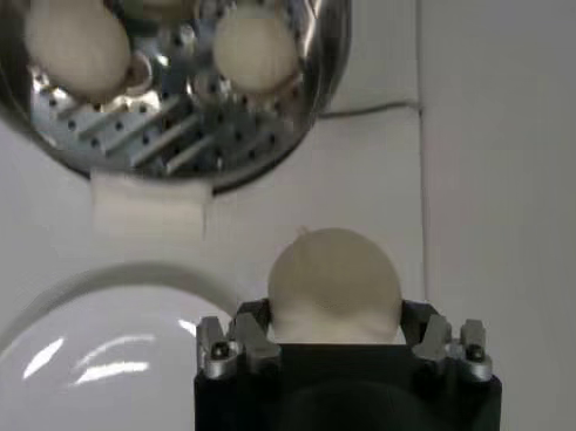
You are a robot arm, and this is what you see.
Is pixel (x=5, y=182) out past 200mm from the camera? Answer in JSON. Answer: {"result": true}
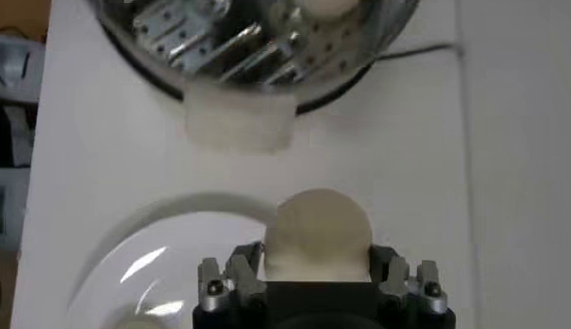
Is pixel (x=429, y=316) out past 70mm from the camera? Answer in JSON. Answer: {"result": true}
